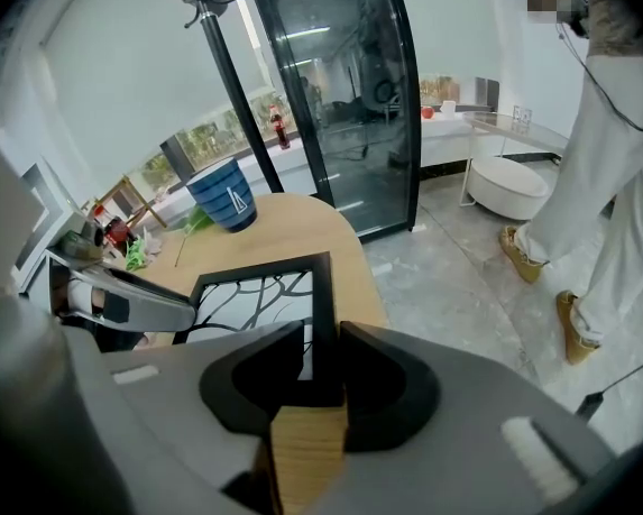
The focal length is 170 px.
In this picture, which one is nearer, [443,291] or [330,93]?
[330,93]

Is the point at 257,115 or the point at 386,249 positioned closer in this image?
the point at 386,249

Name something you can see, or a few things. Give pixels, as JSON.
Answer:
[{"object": "person", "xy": [630, 127]}]

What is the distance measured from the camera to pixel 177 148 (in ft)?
2.72

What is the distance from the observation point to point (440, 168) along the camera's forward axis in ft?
2.85

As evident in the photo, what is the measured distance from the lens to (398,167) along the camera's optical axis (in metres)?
0.48

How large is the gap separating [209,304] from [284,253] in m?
0.09

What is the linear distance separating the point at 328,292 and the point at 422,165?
3.558ft

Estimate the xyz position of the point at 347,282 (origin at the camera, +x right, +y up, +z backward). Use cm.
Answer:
(2.0, -2.0, -13.4)

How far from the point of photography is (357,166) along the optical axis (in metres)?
0.47

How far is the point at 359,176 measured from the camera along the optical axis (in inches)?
19.44

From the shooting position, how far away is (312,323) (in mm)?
111

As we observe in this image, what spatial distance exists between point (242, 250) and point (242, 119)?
0.48 m

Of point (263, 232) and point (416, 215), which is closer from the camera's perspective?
point (263, 232)

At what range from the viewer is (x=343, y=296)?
4.98 inches

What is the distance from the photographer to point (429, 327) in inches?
17.71

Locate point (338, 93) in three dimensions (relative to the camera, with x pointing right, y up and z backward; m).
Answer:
(0.041, 0.408, -0.313)

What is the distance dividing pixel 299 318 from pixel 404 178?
22.91 inches
